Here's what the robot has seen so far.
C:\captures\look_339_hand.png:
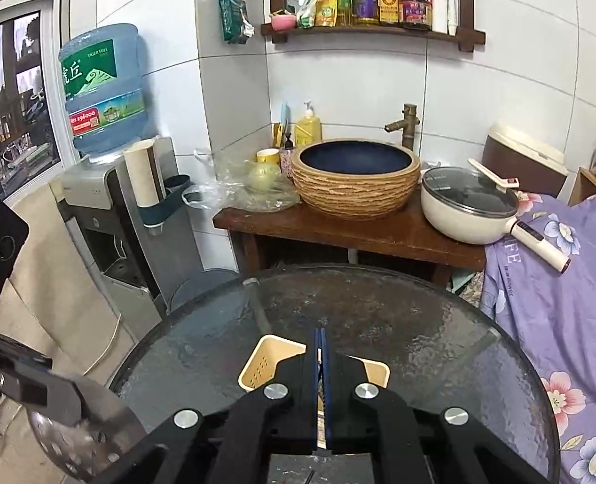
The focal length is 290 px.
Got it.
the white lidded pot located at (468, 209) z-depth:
59.6 cm.
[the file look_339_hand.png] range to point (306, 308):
55.7 cm.
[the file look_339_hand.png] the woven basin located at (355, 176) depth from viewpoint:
69.4 cm.
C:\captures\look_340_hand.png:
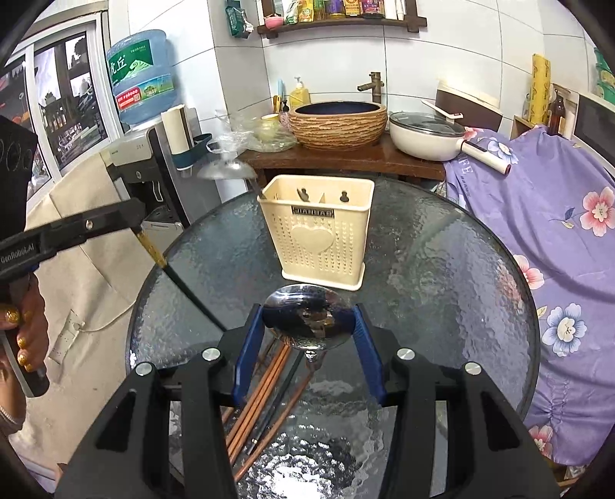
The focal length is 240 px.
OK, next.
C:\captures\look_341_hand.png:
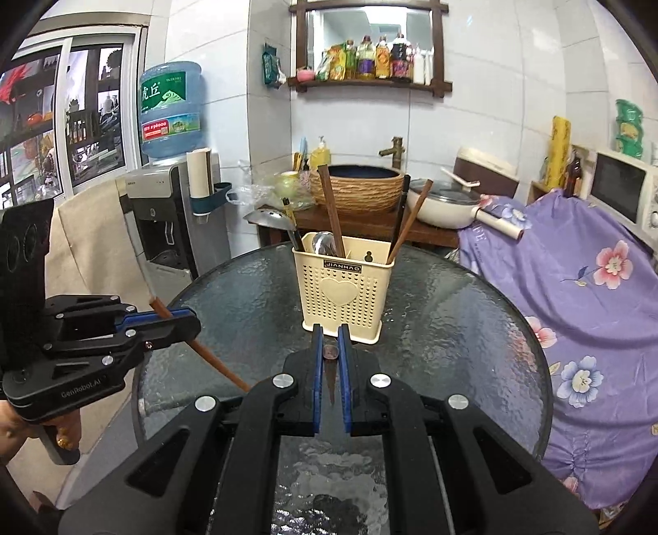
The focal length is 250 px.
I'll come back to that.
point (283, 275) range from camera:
59.9 cm.
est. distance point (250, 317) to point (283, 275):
15.8 cm.
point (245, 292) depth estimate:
53.4 cm.
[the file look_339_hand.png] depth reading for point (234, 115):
89.2 cm.
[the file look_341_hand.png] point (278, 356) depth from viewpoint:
39.0 cm.
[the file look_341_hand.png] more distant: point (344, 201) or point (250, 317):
Point (344, 201).
